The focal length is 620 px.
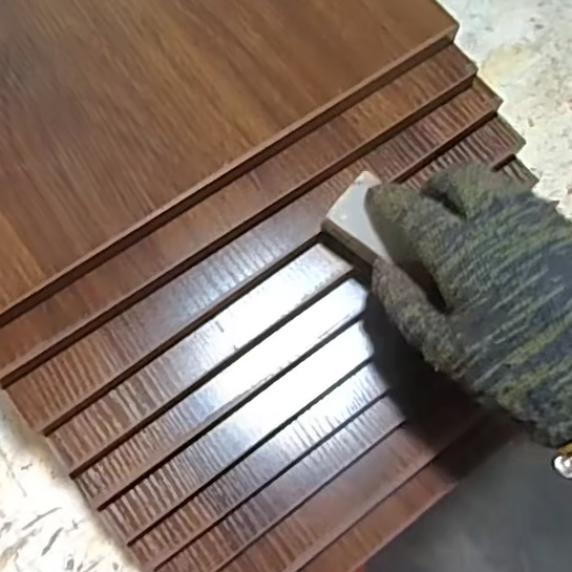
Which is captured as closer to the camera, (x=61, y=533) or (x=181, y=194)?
(x=181, y=194)

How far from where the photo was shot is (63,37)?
35.9cm

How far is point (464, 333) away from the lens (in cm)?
28.9

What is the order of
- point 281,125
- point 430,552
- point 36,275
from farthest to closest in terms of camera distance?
point 430,552
point 281,125
point 36,275

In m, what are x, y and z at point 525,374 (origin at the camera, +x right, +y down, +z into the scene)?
(0.106, 0.040, 0.282)

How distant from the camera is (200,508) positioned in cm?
35.6

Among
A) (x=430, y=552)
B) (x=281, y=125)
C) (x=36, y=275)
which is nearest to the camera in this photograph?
(x=36, y=275)

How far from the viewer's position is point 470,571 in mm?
1217

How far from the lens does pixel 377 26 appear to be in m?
0.364

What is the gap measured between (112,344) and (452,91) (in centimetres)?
24.3

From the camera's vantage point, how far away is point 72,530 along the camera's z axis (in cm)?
40.3

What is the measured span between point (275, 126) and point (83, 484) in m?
0.221

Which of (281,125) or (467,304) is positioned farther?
(281,125)

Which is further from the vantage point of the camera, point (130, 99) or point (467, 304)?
point (130, 99)

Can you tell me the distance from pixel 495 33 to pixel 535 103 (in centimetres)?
7.1

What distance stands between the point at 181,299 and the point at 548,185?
31.2cm

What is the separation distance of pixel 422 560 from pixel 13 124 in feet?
4.040

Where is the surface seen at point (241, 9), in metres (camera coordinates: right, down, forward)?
(-0.027, -0.161, 0.366)

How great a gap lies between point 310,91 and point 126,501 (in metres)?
0.250

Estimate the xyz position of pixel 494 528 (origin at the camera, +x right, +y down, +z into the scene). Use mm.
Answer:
(406, 475, 1229)

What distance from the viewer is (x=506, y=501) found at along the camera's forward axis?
123.0 centimetres

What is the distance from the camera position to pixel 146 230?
326 mm

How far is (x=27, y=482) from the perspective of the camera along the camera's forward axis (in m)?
0.412
